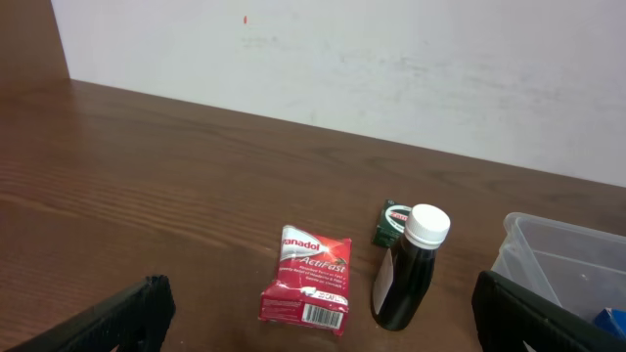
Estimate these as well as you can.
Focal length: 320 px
Camera-relative depth: does the dark bottle move closer or farther to get to the green Zam-Buk box @ column 394, row 214?
Answer:
farther
Does the dark bottle need to move down or up in the image so that it reaches the green Zam-Buk box @ column 394, row 214?
Answer:
up
The green Zam-Buk box @ column 394, row 214 left or right of gripper?
Answer:
right
